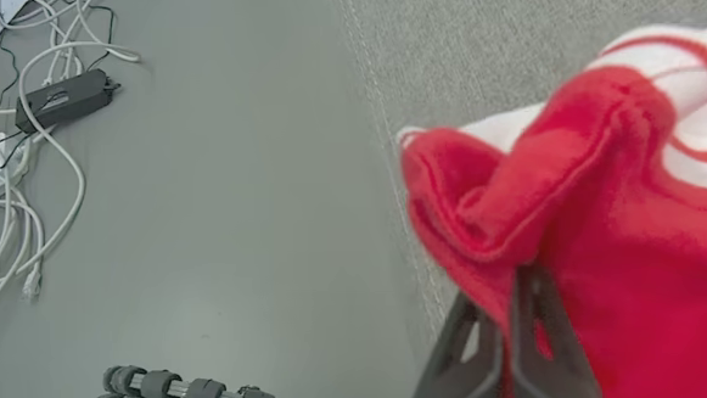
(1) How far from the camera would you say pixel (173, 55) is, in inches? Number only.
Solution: 34.0
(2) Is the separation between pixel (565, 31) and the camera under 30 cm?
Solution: Yes
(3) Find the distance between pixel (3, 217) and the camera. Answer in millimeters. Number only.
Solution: 840
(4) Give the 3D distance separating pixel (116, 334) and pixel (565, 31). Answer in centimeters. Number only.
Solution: 59.5
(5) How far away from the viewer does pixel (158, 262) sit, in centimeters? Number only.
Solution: 68.8
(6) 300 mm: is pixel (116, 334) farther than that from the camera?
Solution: Yes
